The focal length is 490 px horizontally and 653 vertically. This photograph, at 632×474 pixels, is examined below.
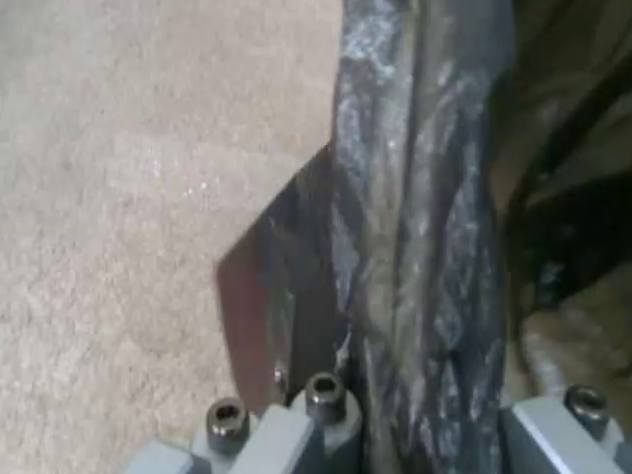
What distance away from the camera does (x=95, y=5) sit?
1.545ft

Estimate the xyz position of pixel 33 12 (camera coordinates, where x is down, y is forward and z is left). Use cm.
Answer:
(-15.9, 46.2, 26.6)

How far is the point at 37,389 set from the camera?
1.059 ft

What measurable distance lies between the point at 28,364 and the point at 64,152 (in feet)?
0.458

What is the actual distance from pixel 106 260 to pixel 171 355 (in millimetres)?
80

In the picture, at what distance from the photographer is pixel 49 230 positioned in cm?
37.3

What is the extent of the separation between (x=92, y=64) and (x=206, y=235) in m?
0.175

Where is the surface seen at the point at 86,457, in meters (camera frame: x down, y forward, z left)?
(0.107, 0.306, 0.147)

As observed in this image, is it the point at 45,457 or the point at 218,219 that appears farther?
the point at 218,219

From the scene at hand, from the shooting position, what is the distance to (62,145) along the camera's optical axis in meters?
0.406

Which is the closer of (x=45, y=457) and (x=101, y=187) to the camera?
(x=45, y=457)

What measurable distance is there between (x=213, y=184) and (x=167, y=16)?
0.155 meters

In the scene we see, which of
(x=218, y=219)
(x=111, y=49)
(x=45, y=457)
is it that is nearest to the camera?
(x=45, y=457)

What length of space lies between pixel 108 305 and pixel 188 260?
62 mm

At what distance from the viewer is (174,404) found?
0.323 m

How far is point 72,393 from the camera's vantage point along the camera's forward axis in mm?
323

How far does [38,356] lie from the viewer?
0.332 metres

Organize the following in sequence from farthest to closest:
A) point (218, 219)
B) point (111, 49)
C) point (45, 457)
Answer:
point (111, 49) > point (218, 219) > point (45, 457)

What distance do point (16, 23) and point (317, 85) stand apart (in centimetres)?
28.5

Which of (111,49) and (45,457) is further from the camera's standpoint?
(111,49)

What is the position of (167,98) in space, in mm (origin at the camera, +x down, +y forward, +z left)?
(-91, 432, 130)

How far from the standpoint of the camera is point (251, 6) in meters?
0.483

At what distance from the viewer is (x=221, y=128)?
1.387ft
